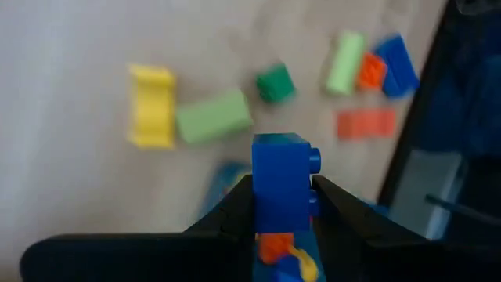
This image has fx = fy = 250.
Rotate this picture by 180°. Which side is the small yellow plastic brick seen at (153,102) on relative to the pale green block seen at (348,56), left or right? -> right
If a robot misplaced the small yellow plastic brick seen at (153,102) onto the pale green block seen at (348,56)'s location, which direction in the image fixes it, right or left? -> left
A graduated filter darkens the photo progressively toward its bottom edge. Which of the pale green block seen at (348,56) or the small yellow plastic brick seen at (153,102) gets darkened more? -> the small yellow plastic brick
